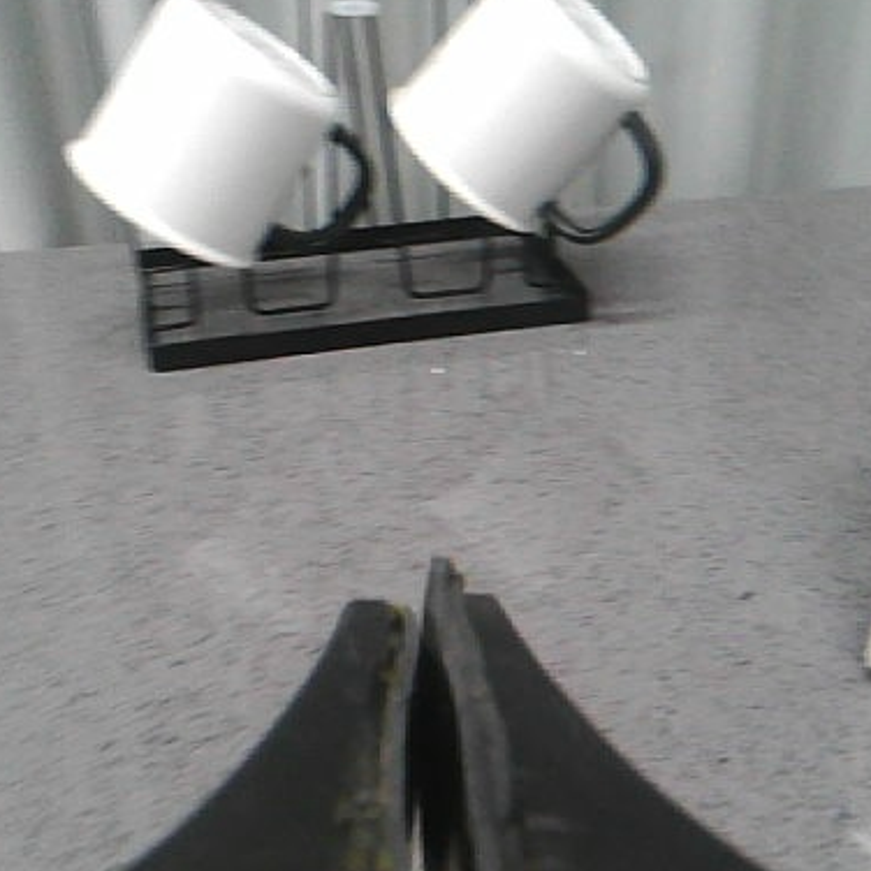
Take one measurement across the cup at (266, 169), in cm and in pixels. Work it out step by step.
Real size ≈ 12.3 cm
Endpoints: (116, 75), (350, 222)
Apparent size = √((350 - 116)² + (222 - 75)²) = 276 px
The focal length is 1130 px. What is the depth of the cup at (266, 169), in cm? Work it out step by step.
Distance = focal length × real size / apparent size = 1130 × 12.3 / 276 = 50.4 cm
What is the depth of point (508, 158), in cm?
50.4
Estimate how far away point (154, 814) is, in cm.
31.6
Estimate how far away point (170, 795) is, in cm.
32.2
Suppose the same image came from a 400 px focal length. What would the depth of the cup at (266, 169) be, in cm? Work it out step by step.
Distance = focal length × real size / apparent size = 400 × 12.3 / 276 = 17.8 cm
